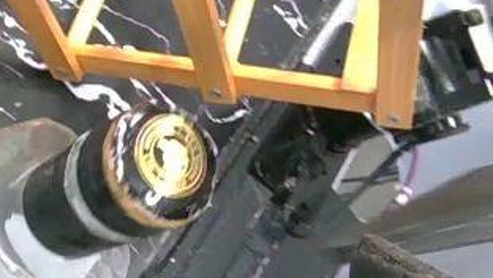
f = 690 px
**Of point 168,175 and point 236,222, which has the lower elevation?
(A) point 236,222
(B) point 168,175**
A

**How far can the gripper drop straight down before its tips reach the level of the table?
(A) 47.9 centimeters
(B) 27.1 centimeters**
B

